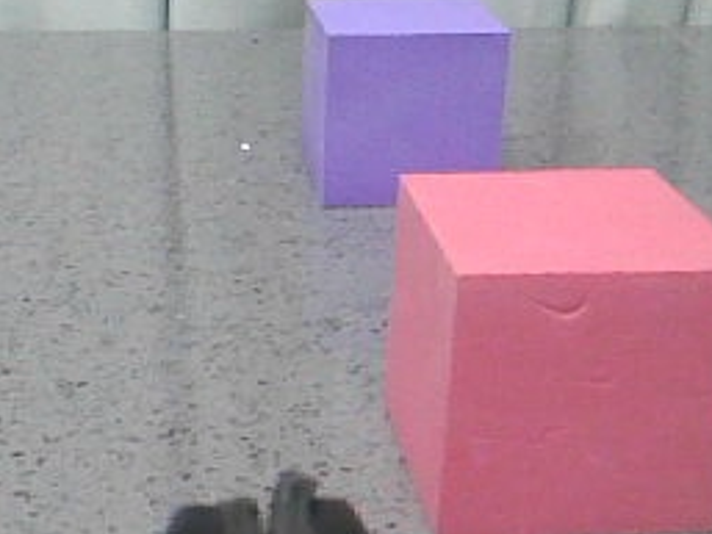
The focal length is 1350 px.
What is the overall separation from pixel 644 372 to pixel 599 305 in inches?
0.69

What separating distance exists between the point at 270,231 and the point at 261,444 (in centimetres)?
14.0

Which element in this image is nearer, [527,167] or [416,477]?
[416,477]

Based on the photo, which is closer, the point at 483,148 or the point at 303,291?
the point at 303,291

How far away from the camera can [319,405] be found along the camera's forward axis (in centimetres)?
33.2

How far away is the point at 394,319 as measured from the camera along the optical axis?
0.323 meters

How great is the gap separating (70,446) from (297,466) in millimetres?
53

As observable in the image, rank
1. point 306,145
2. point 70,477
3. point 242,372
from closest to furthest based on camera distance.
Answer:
point 70,477 < point 242,372 < point 306,145

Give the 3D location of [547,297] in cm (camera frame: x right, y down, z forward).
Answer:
(3.6, 0.6, 26.3)

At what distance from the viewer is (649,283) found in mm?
265

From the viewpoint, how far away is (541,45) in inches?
27.58

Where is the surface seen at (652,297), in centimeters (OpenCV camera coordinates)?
(5.7, 0.6, 26.6)

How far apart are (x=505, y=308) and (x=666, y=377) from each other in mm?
36

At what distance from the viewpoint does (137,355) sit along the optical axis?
0.355m

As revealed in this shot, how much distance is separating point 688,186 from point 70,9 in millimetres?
353

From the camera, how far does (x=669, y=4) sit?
29.57 inches

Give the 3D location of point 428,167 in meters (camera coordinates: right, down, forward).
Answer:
(0.024, -0.034, 0.463)

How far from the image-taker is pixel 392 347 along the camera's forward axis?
323 millimetres

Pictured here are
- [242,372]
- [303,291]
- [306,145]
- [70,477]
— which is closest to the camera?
[70,477]

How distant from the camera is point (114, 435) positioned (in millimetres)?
316

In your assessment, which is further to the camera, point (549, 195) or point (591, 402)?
point (549, 195)

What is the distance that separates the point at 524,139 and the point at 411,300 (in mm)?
259

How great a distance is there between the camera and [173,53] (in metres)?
0.664
